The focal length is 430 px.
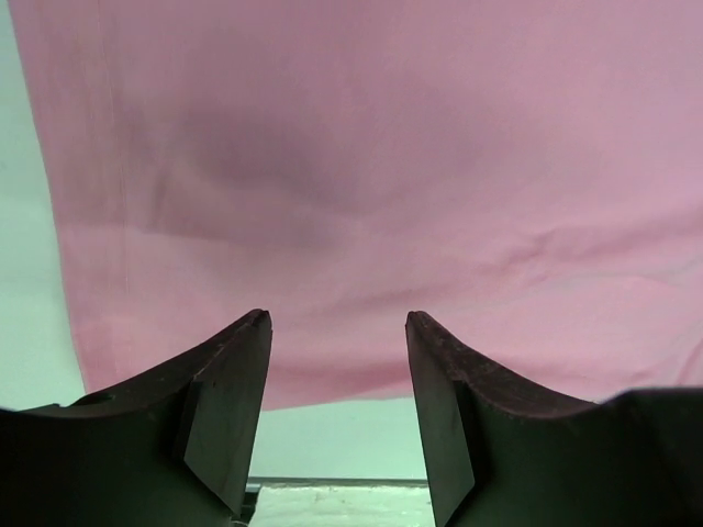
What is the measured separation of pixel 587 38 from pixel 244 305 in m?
0.169

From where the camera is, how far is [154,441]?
0.065 meters

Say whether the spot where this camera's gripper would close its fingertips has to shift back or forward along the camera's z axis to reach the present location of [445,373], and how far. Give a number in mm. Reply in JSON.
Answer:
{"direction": "back", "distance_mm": 61}

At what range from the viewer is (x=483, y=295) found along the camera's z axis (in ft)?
0.712

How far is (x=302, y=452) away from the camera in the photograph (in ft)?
0.948

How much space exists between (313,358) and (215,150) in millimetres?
122

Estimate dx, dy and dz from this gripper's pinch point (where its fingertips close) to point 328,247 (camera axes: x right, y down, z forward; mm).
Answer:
(-5, -26, 34)

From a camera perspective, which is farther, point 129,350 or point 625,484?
point 129,350

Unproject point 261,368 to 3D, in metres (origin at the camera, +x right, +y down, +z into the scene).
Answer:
(-0.029, 0.031, 0.136)

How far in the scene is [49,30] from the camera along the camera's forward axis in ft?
0.398

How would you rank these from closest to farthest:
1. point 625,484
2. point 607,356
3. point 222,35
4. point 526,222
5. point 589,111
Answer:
point 625,484 < point 222,35 < point 589,111 < point 526,222 < point 607,356

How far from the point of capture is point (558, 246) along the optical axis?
0.203m

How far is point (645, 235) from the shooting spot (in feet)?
0.677

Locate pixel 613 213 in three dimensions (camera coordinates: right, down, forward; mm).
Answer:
(118, -26, 194)

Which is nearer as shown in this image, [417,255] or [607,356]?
[417,255]

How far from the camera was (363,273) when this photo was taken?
196 millimetres

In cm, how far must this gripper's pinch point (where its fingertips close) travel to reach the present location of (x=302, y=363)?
9.1

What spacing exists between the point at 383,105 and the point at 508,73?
0.146 feet

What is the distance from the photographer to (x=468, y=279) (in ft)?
0.682

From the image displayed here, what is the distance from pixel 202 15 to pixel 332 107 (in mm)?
47

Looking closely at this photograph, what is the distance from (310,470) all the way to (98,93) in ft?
0.881

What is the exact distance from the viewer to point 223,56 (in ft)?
0.431

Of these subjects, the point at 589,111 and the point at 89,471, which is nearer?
the point at 89,471

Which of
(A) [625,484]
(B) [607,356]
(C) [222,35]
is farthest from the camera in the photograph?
(B) [607,356]

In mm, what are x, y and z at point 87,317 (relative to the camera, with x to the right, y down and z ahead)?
(-118, 21, 188)

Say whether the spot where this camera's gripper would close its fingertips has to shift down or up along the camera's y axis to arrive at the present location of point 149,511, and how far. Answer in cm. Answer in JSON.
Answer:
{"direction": "down", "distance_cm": 2.3}
